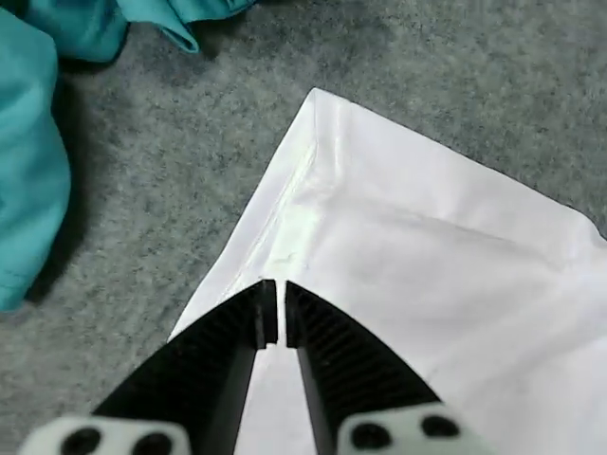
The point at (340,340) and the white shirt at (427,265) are 128 mm apart.
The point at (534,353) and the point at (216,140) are 193 mm apart.
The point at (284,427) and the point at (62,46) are 201 mm apart.
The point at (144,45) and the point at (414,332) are 192 mm apart.
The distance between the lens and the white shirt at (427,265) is 217 mm.
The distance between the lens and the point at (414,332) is 217 mm.
